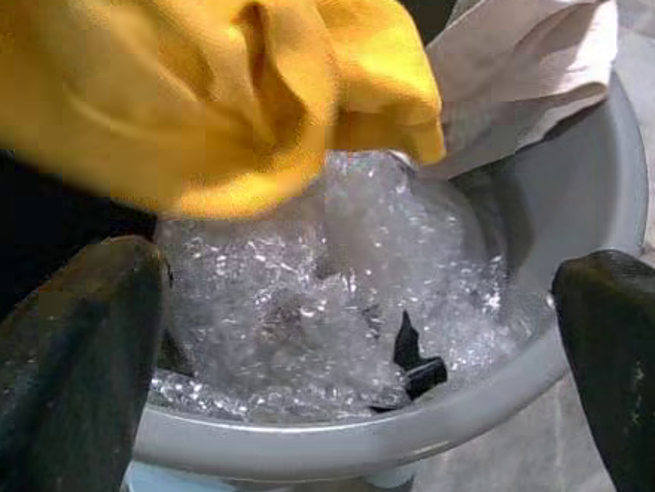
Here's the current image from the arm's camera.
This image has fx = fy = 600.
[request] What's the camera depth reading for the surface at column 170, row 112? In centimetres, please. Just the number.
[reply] 15.8
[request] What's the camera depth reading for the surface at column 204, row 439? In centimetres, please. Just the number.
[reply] 17.5
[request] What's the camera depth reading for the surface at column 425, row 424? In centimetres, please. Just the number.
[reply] 19.3
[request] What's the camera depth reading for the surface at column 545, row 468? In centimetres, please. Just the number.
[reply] 82.3
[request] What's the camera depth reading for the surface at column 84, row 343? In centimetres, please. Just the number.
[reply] 6.9
